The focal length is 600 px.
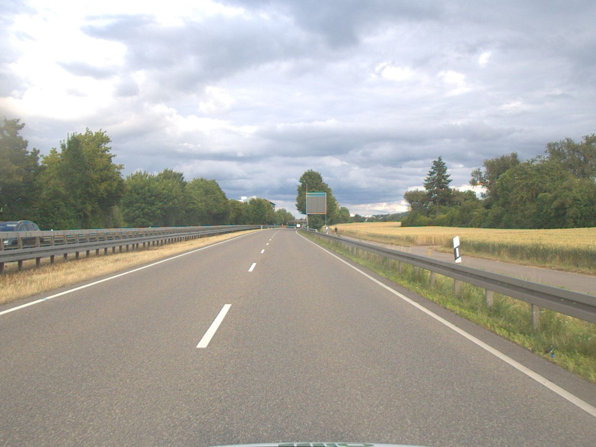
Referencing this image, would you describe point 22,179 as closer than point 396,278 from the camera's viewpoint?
No

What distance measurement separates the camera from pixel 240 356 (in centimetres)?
704

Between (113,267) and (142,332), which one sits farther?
(113,267)

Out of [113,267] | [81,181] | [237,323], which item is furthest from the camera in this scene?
[81,181]

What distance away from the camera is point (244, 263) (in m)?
23.0

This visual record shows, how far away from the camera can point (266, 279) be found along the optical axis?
54.7ft

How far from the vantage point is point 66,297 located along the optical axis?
1226 centimetres

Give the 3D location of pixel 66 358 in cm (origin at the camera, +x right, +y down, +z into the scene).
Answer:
(-260, 144, 674)

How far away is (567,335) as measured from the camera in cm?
824

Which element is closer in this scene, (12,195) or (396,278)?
(396,278)

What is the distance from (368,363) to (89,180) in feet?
193

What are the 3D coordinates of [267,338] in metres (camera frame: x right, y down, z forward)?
(-0.42, 1.48, 8.17)

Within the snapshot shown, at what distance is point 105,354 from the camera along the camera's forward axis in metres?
6.97

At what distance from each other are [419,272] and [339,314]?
7.15 m

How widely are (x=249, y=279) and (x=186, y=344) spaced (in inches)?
352

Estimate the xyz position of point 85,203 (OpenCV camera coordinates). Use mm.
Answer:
(-22061, -1930, 62134)

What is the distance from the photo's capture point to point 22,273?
18562 millimetres

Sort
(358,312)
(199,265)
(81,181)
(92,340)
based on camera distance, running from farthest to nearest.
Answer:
1. (81,181)
2. (199,265)
3. (358,312)
4. (92,340)

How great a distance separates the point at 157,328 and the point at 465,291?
6827mm

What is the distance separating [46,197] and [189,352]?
52084mm

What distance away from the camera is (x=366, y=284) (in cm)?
1564

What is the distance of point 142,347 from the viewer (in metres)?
7.40

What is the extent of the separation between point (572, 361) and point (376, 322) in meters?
3.28
